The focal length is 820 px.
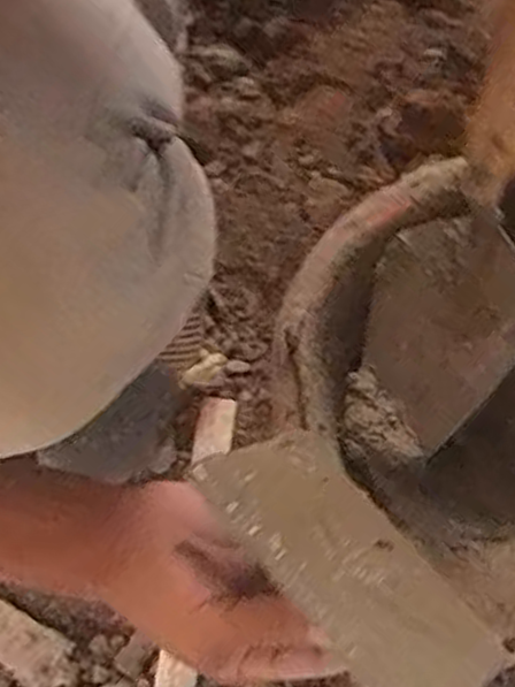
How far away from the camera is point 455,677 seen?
0.30 meters

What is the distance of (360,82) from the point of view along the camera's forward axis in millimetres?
646

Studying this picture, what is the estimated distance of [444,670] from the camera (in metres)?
0.30

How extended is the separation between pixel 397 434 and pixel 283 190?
0.26 m

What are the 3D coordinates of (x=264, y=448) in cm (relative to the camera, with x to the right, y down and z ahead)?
(0.5, 4.7, 37.3)

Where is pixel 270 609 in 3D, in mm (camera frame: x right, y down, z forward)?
(7, 108, 335)

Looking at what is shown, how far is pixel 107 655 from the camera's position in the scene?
0.57 meters

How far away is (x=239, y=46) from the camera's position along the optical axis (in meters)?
0.68

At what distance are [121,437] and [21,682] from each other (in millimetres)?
177

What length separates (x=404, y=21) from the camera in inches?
26.03

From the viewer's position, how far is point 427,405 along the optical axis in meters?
0.46

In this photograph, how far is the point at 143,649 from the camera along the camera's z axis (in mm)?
575

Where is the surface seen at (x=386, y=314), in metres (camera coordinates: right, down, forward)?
(0.075, -0.016, 0.465)

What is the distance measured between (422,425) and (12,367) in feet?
0.97

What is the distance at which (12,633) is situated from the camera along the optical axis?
23.03 inches

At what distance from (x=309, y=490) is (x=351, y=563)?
4.2 centimetres

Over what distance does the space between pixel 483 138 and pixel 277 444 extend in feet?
0.56
